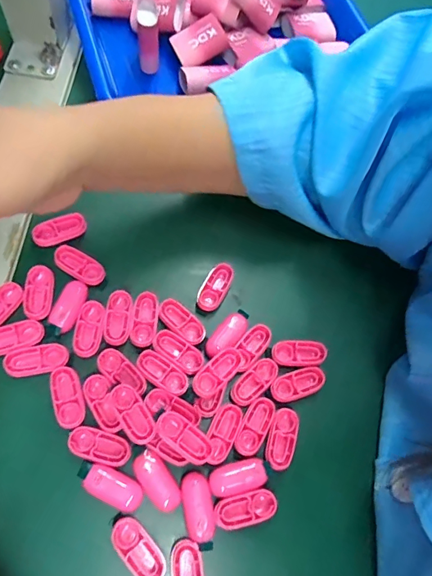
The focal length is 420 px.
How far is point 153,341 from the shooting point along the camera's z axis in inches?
10.09

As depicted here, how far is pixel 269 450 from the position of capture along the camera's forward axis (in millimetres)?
243

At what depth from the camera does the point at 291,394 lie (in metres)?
0.257

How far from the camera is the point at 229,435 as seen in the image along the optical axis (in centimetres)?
24.2

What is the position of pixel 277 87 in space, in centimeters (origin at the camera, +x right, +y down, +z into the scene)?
(3.7, -12.0, 25.0)

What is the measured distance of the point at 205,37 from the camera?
0.338 meters

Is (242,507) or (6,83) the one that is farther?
(6,83)

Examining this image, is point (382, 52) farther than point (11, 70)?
No

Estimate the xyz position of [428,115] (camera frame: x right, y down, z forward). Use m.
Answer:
(0.104, -0.085, 0.206)

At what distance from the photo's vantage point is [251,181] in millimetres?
257

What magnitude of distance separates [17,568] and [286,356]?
0.186 meters

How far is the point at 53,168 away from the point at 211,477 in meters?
0.183

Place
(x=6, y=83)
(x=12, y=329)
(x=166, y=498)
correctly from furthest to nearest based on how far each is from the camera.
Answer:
(x=6, y=83), (x=12, y=329), (x=166, y=498)

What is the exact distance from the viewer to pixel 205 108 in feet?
0.768

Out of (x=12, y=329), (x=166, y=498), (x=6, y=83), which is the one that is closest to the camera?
(x=166, y=498)

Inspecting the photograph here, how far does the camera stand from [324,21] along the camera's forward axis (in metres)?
0.385

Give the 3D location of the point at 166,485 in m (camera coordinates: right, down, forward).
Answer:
(-0.026, 0.106, 0.225)

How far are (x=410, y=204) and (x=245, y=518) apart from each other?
19.8 cm

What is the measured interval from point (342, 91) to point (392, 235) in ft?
0.304

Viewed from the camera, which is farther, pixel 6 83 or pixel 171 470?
pixel 6 83

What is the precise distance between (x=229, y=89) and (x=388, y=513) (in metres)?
0.257

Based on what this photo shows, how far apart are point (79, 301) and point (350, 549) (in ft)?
0.706

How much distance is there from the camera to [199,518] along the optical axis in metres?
0.222
